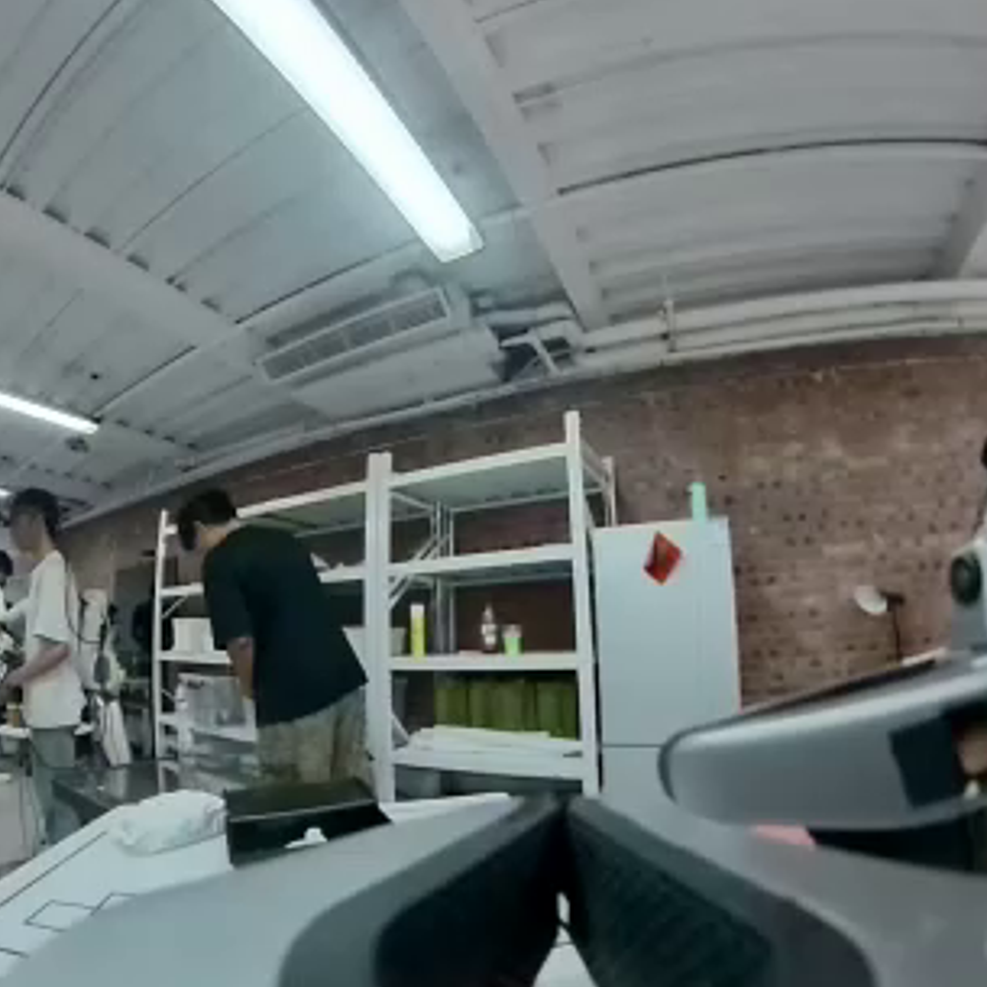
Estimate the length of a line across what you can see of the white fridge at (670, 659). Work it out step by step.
Actual size ≈ 51.8 cm
Edges: (596, 664), (735, 656)
Size in pixels = √((735 − 596)² + (664 − 656)²) = 139 px
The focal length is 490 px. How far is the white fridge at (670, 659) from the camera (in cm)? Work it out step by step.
Depth = focal length × actual size / size in pixels = 490 × 51.8 / 139 = 182.6 cm
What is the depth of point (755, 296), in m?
2.457
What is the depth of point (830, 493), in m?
2.192
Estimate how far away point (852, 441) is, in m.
2.183
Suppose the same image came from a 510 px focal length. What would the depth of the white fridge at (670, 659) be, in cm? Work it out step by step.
Depth = focal length × actual size / size in pixels = 510 × 51.8 / 139 = 190.1 cm
